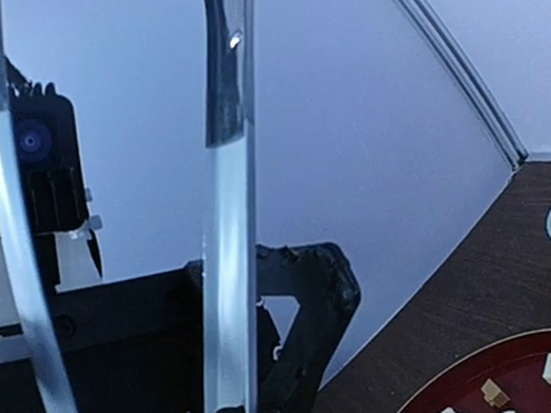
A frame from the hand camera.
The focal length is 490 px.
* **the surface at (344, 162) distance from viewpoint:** 67.1 cm.
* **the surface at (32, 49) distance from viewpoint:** 54.3 cm.
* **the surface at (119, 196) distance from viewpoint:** 59.0 cm.
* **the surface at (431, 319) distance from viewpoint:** 59.2 cm.
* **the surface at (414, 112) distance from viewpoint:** 70.0 cm.
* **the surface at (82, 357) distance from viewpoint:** 12.8 cm.
